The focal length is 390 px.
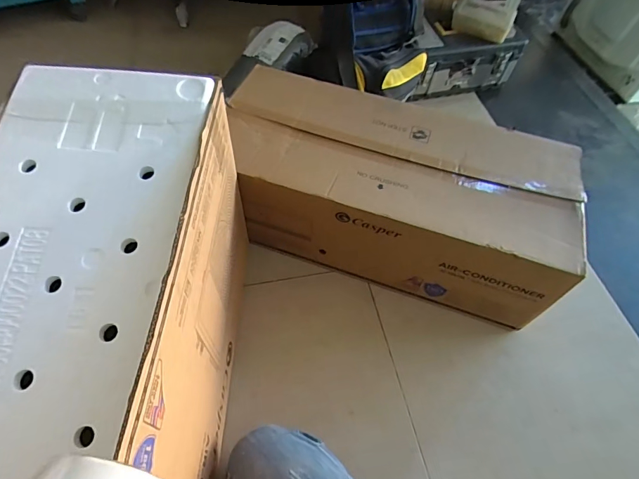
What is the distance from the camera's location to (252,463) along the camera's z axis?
62.4 cm

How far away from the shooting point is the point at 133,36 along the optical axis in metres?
1.540

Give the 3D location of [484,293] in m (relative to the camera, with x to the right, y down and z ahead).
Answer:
(0.357, 0.116, 0.850)

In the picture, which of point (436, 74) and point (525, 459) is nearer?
point (525, 459)

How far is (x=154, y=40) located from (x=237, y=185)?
3.629ft

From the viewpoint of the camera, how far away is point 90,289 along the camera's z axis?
1.538ft

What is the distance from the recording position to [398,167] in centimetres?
85.2

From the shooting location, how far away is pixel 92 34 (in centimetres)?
153.5

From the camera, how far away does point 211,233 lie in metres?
0.609

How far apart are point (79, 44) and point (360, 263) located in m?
1.459

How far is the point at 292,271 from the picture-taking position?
1.002 m

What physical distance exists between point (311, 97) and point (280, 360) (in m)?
0.625

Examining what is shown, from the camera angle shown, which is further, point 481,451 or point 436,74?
point 436,74

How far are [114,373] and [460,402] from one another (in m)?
0.693

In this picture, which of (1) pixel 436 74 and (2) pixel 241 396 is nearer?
(2) pixel 241 396

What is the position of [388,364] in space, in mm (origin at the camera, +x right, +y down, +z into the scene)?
(154, 281, 880)

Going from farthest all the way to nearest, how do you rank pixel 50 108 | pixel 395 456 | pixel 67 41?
pixel 67 41, pixel 395 456, pixel 50 108

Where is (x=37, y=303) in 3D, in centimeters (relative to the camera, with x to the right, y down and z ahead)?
(-32.7, 7.4, 45.7)

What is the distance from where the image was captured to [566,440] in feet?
2.818

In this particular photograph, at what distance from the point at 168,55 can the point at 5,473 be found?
1.536 meters

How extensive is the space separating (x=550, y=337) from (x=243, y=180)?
2.618 feet

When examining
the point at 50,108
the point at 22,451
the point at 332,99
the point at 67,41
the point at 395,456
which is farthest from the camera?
the point at 67,41

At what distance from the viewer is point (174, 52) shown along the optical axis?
5.081 feet
